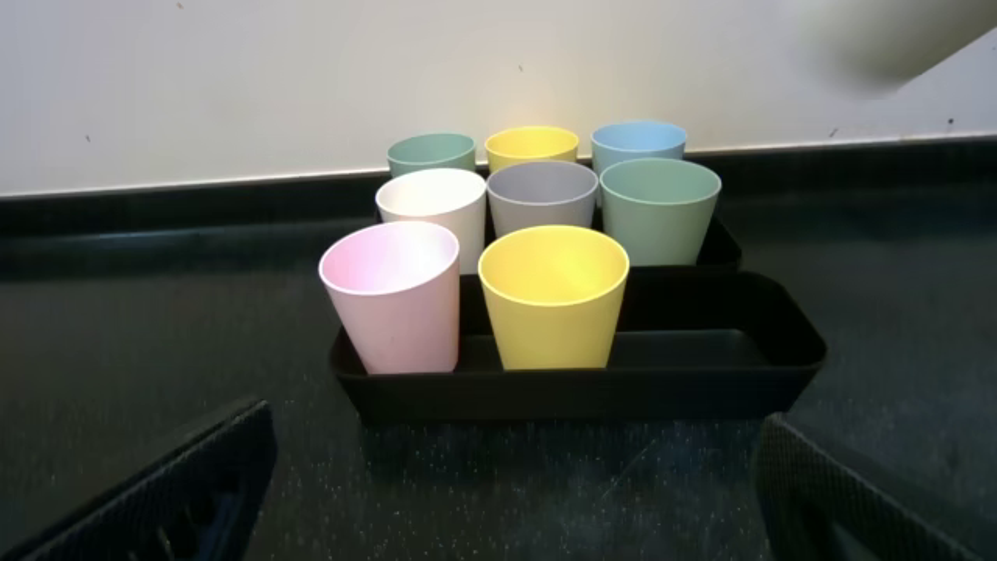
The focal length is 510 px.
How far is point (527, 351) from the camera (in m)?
0.251
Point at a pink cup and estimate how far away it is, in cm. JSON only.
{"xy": [390, 275], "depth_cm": 29.6}
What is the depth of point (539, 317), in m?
0.232
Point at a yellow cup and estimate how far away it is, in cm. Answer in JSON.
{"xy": [552, 267], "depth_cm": 28.8}
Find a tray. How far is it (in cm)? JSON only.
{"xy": [718, 345], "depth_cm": 31.5}
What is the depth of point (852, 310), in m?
0.337
